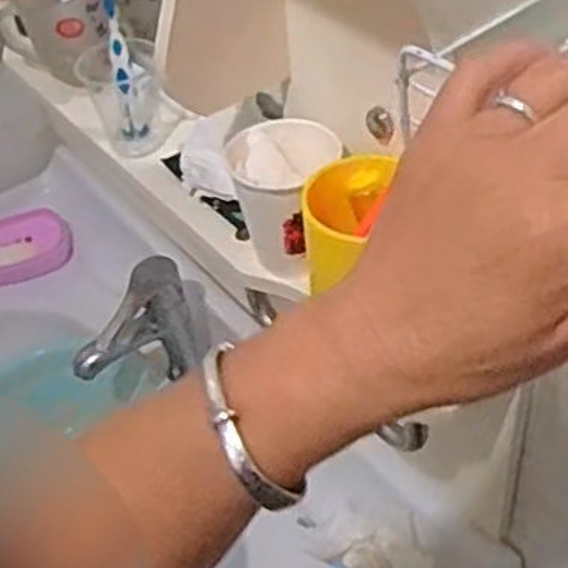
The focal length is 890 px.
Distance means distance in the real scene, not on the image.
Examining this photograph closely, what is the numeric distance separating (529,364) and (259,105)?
1.450 ft

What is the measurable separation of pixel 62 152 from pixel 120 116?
1.472 ft

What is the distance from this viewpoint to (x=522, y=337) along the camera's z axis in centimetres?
27.0

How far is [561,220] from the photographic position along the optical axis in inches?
10.12

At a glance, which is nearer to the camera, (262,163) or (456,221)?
(456,221)

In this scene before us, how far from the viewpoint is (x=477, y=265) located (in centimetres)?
26.9

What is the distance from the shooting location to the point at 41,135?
1.166 metres

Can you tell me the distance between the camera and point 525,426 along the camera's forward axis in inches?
23.97

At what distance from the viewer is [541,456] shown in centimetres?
61.3

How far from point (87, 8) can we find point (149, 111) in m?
0.108

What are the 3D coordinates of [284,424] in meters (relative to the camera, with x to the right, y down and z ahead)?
(0.000, 0.046, 0.296)

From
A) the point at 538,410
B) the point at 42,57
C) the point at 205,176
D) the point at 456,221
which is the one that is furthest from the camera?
the point at 42,57

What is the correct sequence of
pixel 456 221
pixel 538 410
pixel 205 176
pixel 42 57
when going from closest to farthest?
pixel 456 221, pixel 538 410, pixel 205 176, pixel 42 57

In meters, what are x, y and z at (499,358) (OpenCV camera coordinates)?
(0.066, 0.023, 0.276)

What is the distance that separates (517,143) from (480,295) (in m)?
0.048

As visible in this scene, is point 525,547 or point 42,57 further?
point 42,57

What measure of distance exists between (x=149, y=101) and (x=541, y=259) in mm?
549

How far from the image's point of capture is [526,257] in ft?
0.855

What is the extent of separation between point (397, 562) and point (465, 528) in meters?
0.060

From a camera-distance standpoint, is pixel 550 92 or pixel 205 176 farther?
pixel 205 176

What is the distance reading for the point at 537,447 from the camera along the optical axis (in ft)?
2.008

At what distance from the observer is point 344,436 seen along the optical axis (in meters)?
0.302

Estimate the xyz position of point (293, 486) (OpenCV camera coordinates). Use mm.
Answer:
(3, 71, 315)
